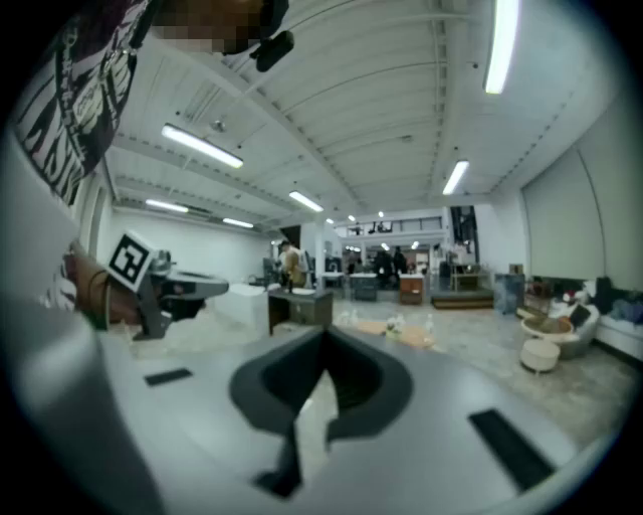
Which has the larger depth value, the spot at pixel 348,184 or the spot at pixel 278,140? The spot at pixel 348,184.
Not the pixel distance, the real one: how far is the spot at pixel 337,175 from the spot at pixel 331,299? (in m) Approx. 2.31 m.
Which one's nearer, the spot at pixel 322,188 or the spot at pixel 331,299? The spot at pixel 331,299.
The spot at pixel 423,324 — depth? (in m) Approx. 2.35 m.
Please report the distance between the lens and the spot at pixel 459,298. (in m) Approx. 2.98 m.
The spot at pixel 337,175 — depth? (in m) Approx. 2.79 m.
